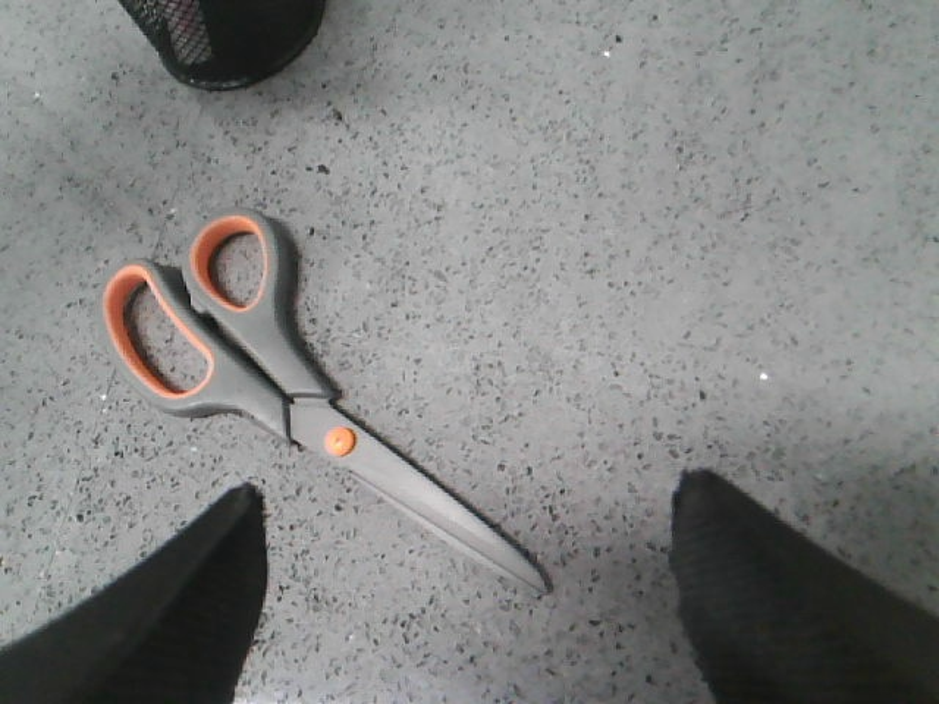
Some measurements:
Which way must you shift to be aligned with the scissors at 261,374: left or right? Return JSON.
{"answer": "left"}

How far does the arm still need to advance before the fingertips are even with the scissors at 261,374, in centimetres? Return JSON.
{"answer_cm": 13.8}

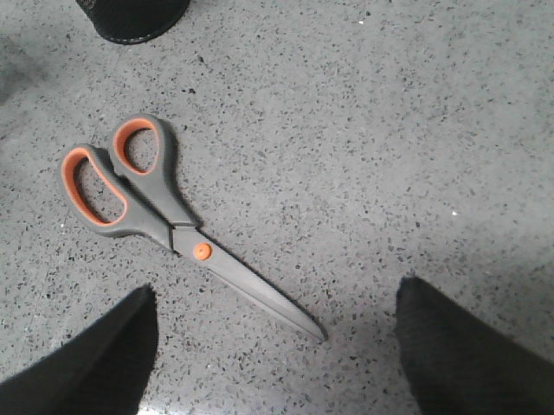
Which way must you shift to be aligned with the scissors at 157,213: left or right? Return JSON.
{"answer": "left"}

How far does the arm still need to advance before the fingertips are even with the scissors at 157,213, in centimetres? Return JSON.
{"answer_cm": 13.7}

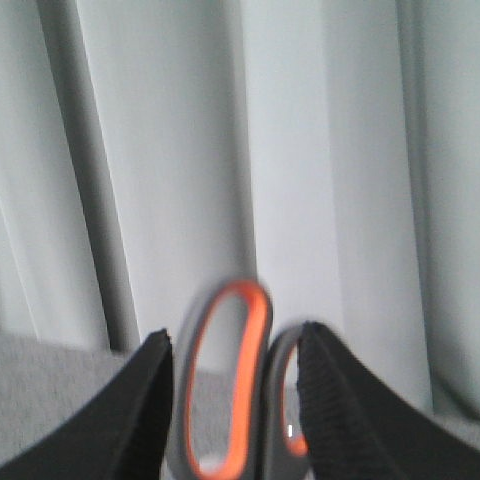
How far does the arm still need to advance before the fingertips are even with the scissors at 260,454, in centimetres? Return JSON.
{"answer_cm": 3.6}

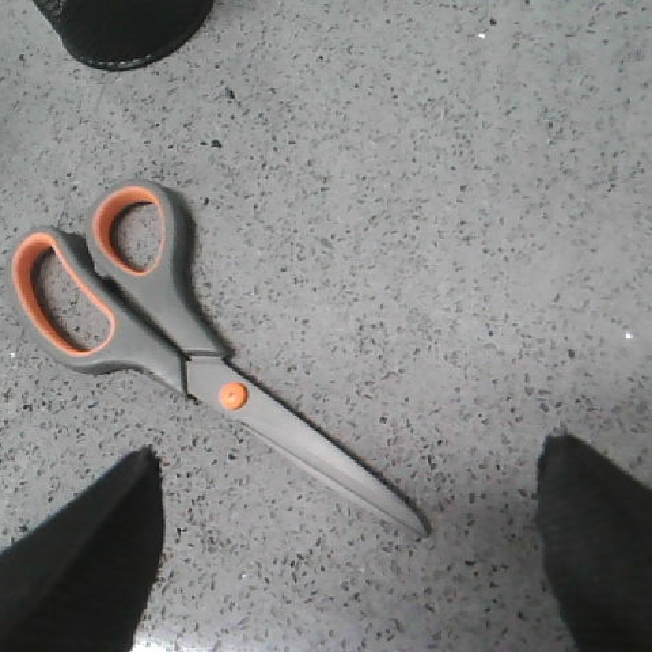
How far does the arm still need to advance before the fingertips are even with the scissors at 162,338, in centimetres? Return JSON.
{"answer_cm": 13.4}

